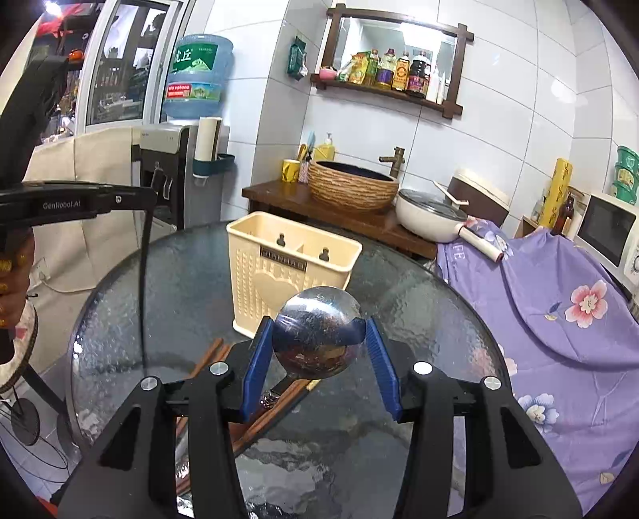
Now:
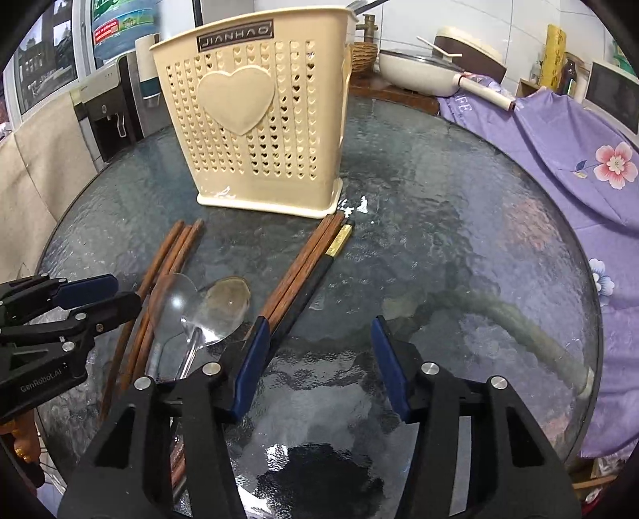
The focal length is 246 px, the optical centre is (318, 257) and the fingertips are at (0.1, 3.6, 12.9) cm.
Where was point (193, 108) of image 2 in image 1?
[248, 281]
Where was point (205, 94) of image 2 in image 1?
[258, 281]
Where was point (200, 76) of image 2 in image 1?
[257, 268]
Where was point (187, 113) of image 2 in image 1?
[243, 282]
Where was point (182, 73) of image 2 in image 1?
[246, 260]
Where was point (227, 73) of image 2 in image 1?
[274, 277]
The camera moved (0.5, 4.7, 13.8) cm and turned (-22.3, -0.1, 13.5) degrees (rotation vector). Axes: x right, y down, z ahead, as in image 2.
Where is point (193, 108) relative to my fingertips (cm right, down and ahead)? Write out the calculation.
Same point in image 1: (248, 281)
Lens distortion: too large to triangulate
Depth by eye: about 13.6 cm
Right of the camera: about -9.1 cm
Down from the camera: about -10.8 cm
Offset = (right, down, depth) - fingertips = (-9.1, -10.8, 13.6) - (0.1, 3.6, 12.9) = (-9.2, -14.4, 0.7) cm
Between the fingers? no
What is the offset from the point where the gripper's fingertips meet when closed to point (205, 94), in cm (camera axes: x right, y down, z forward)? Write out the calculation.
Same point in image 1: (258, 281)
Lens distortion: too large to triangulate
Depth by eye: about 12.6 cm
Right of the camera: about -7.7 cm
Down from the camera: about -11.0 cm
Offset = (right, down, depth) - fingertips = (-7.7, -11.0, 12.6) - (0.1, 3.6, 12.9) = (-7.8, -14.6, -0.3) cm
Between the fingers? no
